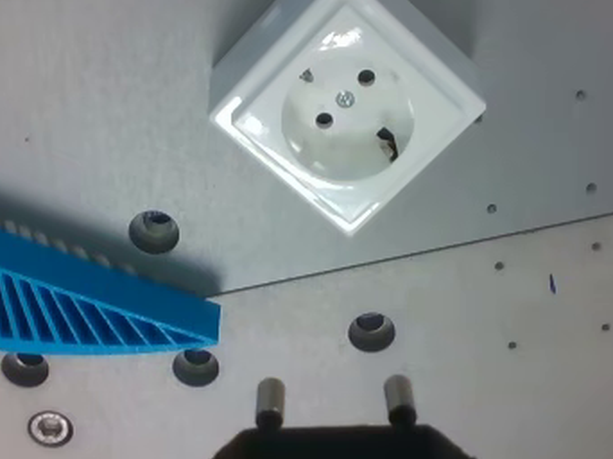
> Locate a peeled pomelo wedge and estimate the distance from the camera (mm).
This photo doesn't show any peeled pomelo wedge.
> Where in the image do you see the white socket, and how far from the camera (in mm)?
<346, 101>, 341 mm
> Where in the image can you see the blue ribbed wedge?
<51, 289>
